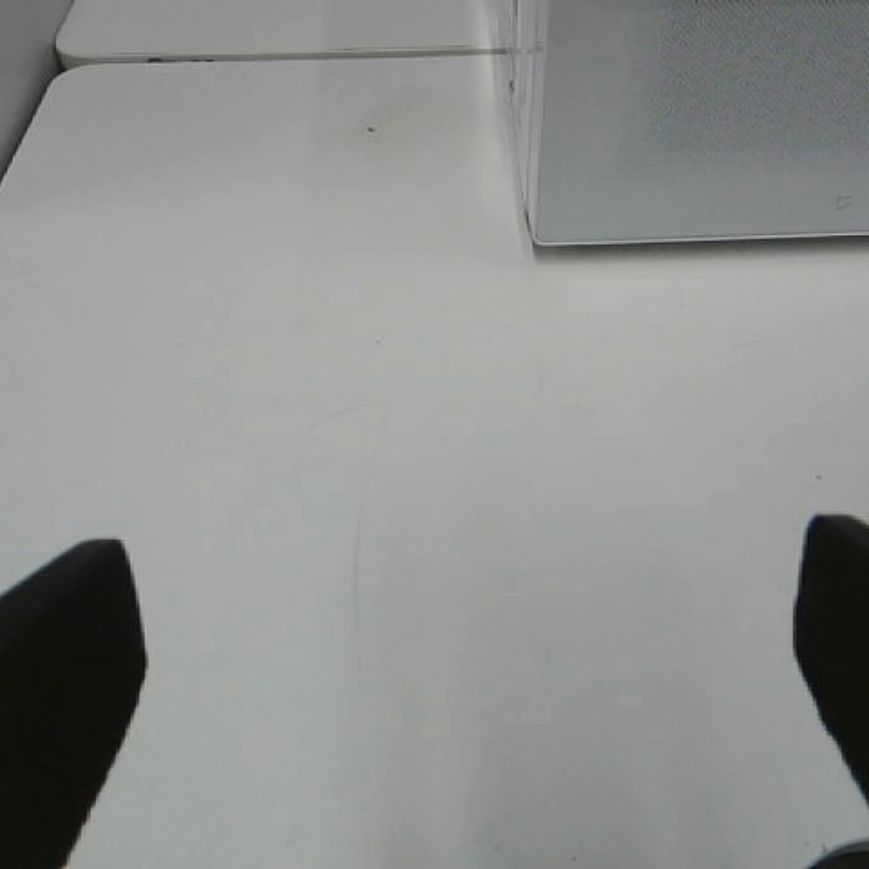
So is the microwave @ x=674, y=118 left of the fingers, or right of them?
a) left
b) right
b

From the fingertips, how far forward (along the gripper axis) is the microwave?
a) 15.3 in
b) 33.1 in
a

